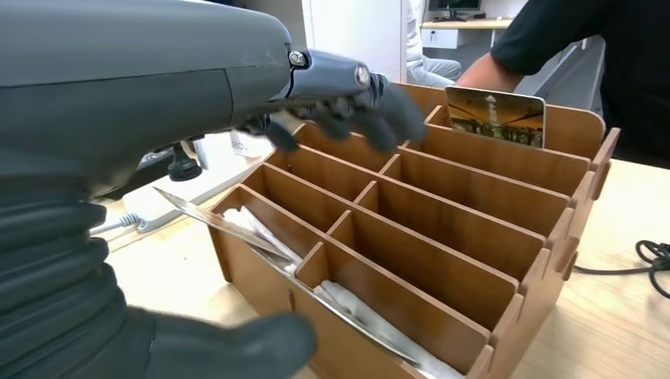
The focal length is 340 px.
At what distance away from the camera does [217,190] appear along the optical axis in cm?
38.9
